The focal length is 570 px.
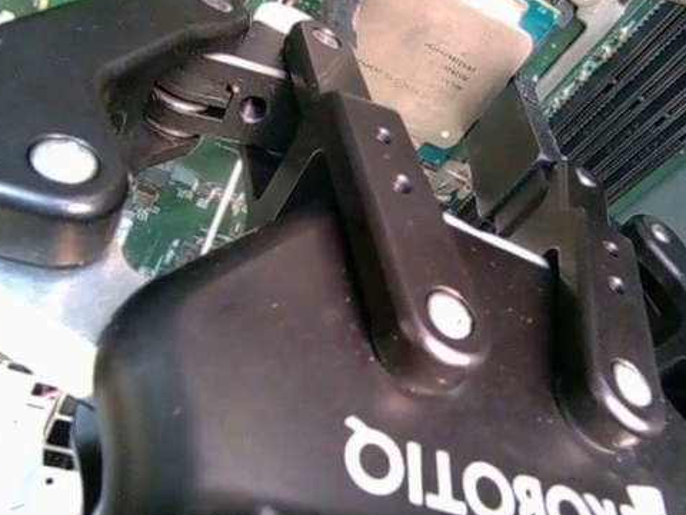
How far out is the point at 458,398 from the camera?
2.47 inches

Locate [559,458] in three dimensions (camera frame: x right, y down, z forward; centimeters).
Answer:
(2.4, 2.3, 6.4)

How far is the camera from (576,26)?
137mm

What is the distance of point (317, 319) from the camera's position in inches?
2.44

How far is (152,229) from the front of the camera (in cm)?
20.5

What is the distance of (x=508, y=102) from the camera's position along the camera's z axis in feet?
0.442

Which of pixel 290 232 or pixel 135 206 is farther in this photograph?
pixel 135 206

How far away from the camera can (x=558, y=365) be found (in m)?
0.073

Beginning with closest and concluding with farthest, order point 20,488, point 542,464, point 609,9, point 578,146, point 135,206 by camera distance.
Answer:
point 542,464 < point 609,9 < point 578,146 < point 135,206 < point 20,488

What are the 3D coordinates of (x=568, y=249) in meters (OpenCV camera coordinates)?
(0.036, -0.001, 0.090)

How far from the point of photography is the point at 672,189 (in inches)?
6.68

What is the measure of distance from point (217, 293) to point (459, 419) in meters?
0.029

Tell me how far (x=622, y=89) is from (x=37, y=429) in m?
0.248

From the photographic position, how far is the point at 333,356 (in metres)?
0.060

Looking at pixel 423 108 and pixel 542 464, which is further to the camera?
pixel 423 108

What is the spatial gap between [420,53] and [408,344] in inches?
3.85

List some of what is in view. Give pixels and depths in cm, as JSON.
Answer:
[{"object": "cpu", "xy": [446, 32], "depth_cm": 13.2}]
